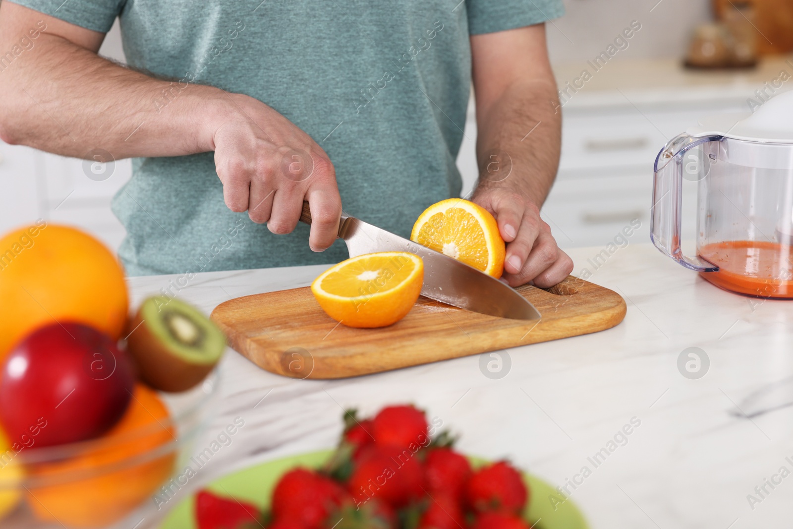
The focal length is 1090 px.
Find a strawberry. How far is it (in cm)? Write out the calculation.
Location: (387, 476)
Edge pixels: (351, 476), (424, 476)
Apparent span = 424 - 351 = 73 px
True span ≈ 3.4 cm
Distance = focal length * true span / apparent span = 1090 * 3.4 / 73 = 50.8 cm
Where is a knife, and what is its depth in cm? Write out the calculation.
Location: (438, 273)
Edge pixels: (305, 208), (540, 318)
Apparent span = sqrt((540 - 305)^2 + (318 - 208)^2) = 259 px
True span ≈ 19.5 cm
Distance = focal length * true span / apparent span = 1090 * 19.5 / 259 = 82.1 cm
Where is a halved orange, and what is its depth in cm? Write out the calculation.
Location: (370, 289)
Edge pixels: (317, 301), (424, 276)
Apparent span = sqrt((424 - 317)^2 + (301 - 276)^2) = 110 px
True span ≈ 7.8 cm
Distance = focal length * true span / apparent span = 1090 * 7.8 / 110 = 77.3 cm
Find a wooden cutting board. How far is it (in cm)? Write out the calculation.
Location: (408, 339)
Edge pixels: (231, 342), (624, 314)
Apparent span = sqrt((624 - 231)^2 + (342 - 314)^2) = 394 px
True span ≈ 27.9 cm
Distance = focal length * true span / apparent span = 1090 * 27.9 / 394 = 77.2 cm
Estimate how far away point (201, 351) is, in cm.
56.2
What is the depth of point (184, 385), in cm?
56.2
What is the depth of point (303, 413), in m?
0.682
